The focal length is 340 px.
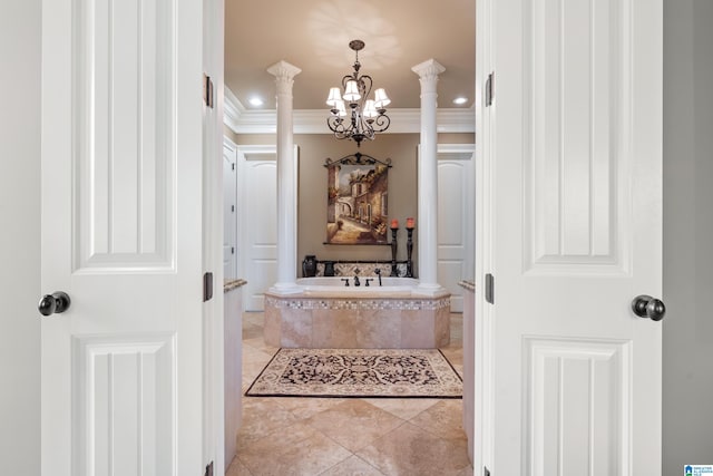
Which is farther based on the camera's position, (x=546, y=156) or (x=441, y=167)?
(x=441, y=167)

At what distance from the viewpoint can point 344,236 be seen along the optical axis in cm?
507

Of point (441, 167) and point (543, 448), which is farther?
point (441, 167)

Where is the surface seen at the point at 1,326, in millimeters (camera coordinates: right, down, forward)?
(-1087, 270, 1051)

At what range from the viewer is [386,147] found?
509 centimetres

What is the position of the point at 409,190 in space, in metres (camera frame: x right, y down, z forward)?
(0.79, -0.71, 5.11)

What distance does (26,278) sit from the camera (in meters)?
1.06

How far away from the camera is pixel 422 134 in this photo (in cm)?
367

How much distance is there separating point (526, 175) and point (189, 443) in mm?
1285

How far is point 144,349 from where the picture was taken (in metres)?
1.01

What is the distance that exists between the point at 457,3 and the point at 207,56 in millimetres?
2282

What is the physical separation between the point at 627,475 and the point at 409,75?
383 cm

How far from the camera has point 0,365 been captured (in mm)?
1054

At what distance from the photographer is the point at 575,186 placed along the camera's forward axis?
1004 millimetres

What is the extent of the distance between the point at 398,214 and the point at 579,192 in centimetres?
412

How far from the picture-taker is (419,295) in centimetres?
348

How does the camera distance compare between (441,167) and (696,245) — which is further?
(441,167)

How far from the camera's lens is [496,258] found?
104 centimetres

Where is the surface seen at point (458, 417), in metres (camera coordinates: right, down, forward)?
(0.63, 1.11, 2.12)

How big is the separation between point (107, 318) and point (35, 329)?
29 centimetres

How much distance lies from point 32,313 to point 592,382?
169 centimetres
